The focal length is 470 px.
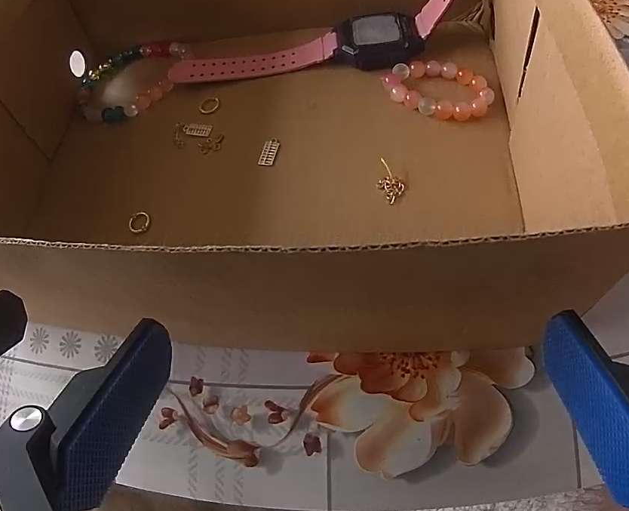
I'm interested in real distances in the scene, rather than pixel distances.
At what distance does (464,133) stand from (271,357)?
149 mm

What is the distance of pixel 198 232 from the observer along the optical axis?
234 millimetres

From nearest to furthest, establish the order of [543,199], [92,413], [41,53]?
[92,413] → [543,199] → [41,53]

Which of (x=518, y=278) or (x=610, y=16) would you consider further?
(x=610, y=16)

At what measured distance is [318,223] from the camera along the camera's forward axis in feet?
0.731

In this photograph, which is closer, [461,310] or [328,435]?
[461,310]

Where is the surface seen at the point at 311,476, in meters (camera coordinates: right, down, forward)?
(-0.003, 0.091, 0.175)

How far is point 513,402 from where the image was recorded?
0.564 feet

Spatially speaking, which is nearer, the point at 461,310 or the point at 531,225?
the point at 461,310

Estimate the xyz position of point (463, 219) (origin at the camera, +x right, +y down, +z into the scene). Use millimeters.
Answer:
(70, -16, 209)

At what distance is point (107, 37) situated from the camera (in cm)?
30.0

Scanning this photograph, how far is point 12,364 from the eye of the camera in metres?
0.221

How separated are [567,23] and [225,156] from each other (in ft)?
0.614

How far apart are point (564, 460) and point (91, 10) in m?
0.390

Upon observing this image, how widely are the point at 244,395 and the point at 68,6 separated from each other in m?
0.290

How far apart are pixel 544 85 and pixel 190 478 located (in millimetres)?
219

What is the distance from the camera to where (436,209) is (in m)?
0.214

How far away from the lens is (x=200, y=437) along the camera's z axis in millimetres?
190

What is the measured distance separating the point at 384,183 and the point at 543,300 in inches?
4.70

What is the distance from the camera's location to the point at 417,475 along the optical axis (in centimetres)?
16.8

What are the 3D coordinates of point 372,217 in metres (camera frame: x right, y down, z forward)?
(0.027, -0.018, 0.219)

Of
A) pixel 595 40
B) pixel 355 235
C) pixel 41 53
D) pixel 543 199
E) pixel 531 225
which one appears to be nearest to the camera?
pixel 595 40

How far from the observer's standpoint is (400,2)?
25.8 cm
